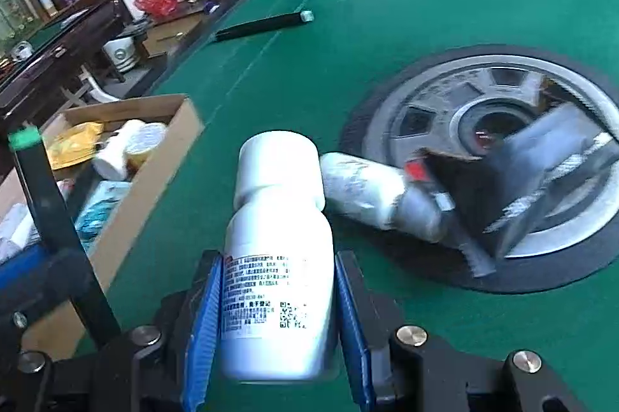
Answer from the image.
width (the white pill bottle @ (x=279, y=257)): 3.2 centimeters
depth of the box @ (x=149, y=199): 30.4 centimeters
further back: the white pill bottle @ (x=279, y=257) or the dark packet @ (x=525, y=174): The dark packet
